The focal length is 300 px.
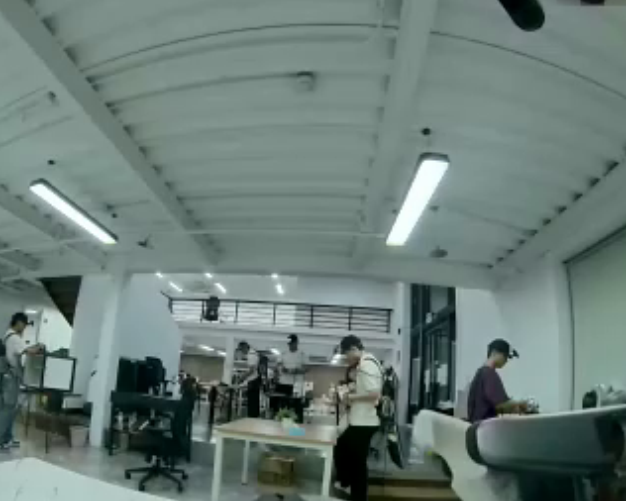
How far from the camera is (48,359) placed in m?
2.661

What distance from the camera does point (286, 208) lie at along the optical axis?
3.189m

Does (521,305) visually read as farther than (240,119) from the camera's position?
Yes

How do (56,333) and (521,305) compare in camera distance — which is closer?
(521,305)

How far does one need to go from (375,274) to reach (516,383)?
2.232 metres

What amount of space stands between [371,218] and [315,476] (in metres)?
3.047

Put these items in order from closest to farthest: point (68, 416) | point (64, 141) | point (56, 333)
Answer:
point (64, 141)
point (68, 416)
point (56, 333)

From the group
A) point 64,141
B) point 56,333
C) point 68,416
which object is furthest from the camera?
point 56,333

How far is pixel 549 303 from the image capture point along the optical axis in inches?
109.89

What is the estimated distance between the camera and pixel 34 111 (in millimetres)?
1770

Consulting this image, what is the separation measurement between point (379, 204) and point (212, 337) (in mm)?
4486

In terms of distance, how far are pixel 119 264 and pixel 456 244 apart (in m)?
4.693

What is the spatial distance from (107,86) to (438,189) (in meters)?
2.685

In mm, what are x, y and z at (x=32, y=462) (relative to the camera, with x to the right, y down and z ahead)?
(-1038, 701, 619)

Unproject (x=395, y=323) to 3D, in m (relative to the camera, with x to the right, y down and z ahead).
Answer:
(1.801, 1.513, 6.277)

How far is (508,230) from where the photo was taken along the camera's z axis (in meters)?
3.147

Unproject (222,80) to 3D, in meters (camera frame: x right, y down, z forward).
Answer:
(-0.532, -1.110, 1.850)

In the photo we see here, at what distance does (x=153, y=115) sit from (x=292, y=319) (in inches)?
182.85

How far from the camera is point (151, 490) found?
1.946 meters

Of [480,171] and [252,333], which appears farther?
[252,333]

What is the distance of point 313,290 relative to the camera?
6337mm

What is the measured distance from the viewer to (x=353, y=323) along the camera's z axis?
19.922 feet

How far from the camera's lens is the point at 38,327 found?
435.6 centimetres
